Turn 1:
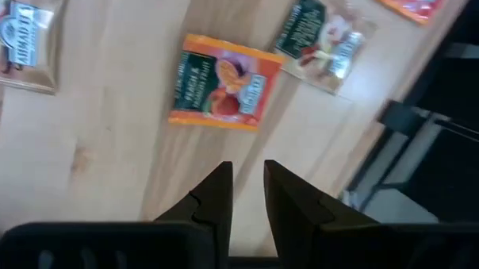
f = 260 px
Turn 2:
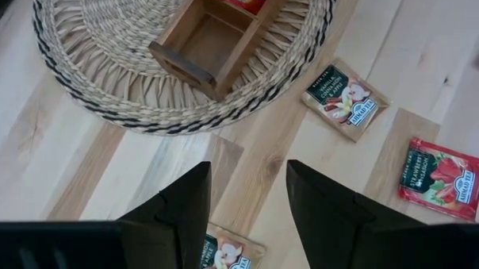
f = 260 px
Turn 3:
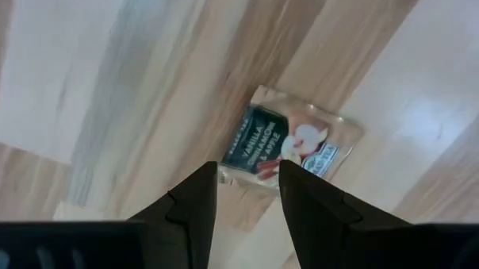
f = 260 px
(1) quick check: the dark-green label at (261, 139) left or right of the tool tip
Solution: right
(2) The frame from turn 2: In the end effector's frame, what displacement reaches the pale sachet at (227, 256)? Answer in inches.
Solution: left: 0.4, then down: 6.2, then forward: 4.2
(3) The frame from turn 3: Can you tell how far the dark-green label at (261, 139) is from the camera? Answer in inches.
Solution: 6.0
